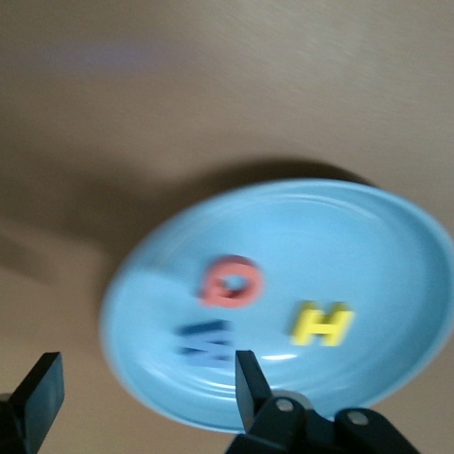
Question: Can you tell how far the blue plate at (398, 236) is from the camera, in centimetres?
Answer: 19 centimetres

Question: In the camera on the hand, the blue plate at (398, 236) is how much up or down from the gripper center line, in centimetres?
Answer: 5 centimetres up

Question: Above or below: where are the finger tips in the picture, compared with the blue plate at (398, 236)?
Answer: Below

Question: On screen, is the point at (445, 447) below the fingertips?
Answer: Yes

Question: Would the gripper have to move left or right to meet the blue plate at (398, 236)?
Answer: Right

